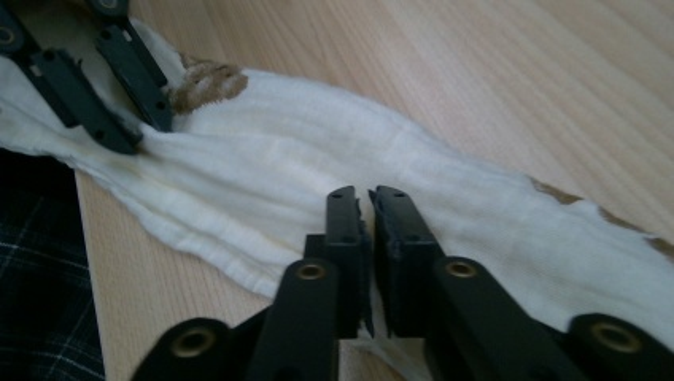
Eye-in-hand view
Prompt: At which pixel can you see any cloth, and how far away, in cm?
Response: column 318, row 183, 10.1 cm

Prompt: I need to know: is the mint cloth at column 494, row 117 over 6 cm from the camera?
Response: not visible

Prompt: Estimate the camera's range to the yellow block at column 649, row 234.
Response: not in frame

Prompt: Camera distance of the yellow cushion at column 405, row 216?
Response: yellow cushion not visible

